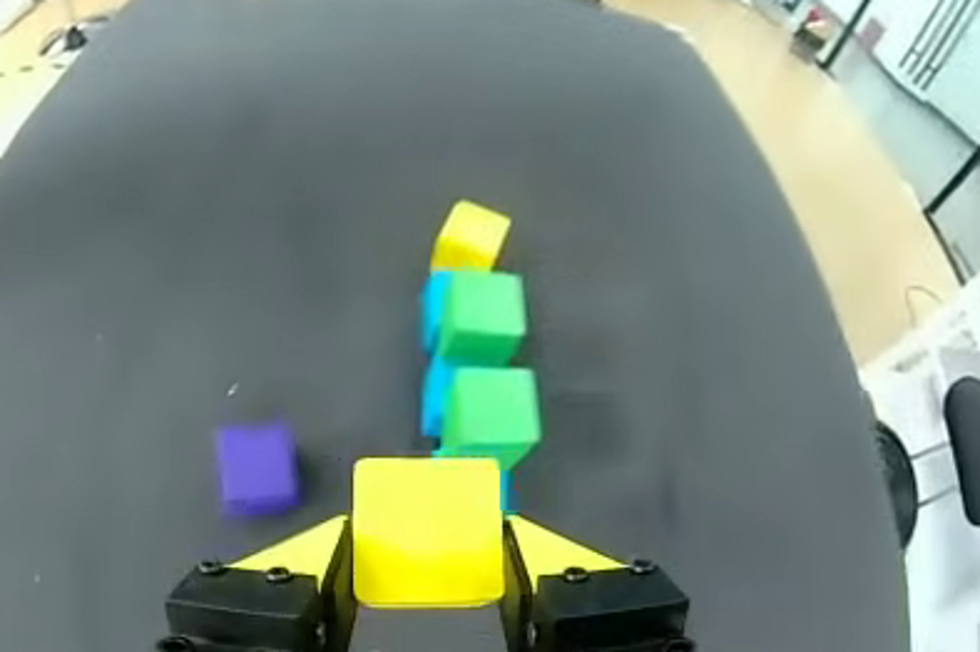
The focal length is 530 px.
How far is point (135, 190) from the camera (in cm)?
28.3
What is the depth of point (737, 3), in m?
3.164
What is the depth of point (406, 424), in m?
0.244
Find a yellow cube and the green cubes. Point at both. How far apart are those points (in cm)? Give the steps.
Yellow cube: at (431, 531), depth ≈ 9.4 cm
Green cubes: at (488, 409), depth ≈ 19.0 cm
Offset across the image ≈ 2.1 cm
Depth offset = 19.0 - 9.4 = 9.6 cm
Straight-line distance = √(offset across the image² + depth offset²) = √(2.1² + 9.6²) = 9.8 cm
